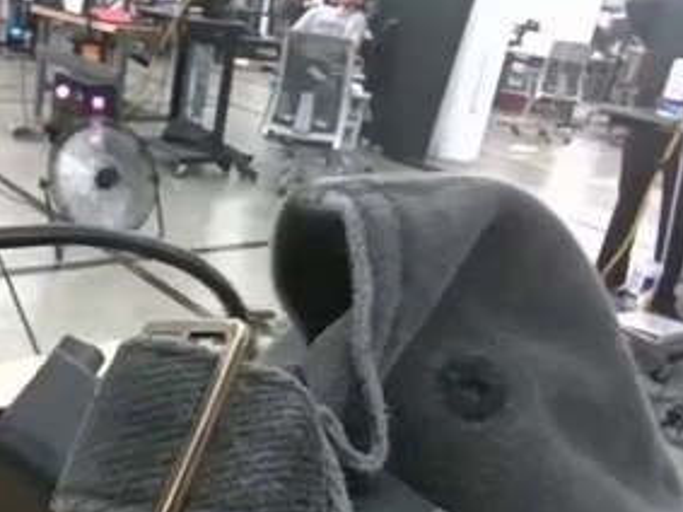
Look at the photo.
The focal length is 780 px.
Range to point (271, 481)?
0.07 m.
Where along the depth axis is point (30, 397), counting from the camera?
0.23 m.
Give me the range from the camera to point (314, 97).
5.02 m.
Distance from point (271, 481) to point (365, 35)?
5.33 m.
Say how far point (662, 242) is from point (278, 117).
2.38 m.
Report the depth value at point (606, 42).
5.09 m.
